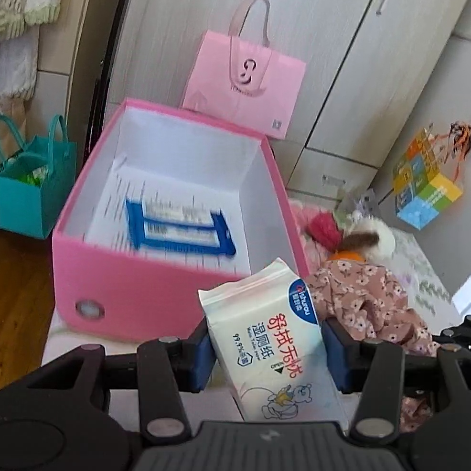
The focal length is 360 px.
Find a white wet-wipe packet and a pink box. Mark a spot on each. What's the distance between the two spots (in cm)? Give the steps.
White wet-wipe packet: pixel (262, 318), depth ≈ 12.7 cm
Pink box: pixel (113, 290), depth ≈ 24.3 cm
Difference in the image plane ≈ 11.1 cm
Depth difference = 24.3 - 12.7 = 11.6 cm
Total distance = √(difference in the image plane² + depth difference²) = √(11.1² + 11.6²) = 16.1 cm
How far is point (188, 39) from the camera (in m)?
0.905
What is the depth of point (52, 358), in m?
0.248
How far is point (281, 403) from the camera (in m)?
0.127
